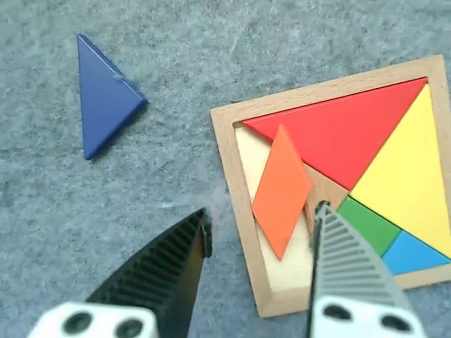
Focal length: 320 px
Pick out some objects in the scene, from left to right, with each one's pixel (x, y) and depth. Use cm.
- blue triangle block: [108, 100], 16.5 cm
- orange parallelogram block: [285, 186], 16.6 cm
- red triangle block: [340, 137], 16.3 cm
- wooden puzzle tray: [374, 144], 16.3 cm
- green square block: [380, 233], 16.8 cm
- yellow triangle block: [403, 184], 16.5 cm
- blue triangle block: [406, 253], 16.9 cm

